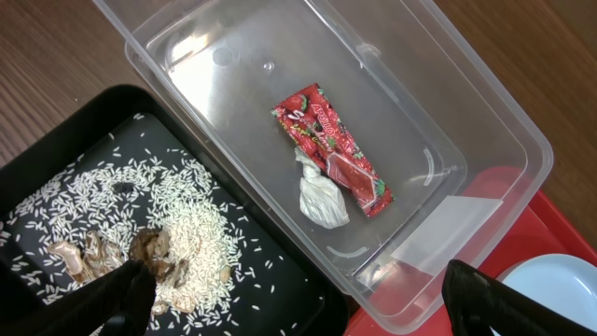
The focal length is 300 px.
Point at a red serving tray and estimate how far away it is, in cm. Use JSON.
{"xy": [542, 233], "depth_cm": 32.9}
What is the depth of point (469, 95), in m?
0.248
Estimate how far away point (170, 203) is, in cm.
26.6
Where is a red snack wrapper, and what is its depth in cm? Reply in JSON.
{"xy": [305, 113], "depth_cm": 28.1}
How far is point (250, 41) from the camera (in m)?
0.300
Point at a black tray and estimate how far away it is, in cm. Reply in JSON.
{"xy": [305, 302], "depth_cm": 27.7}
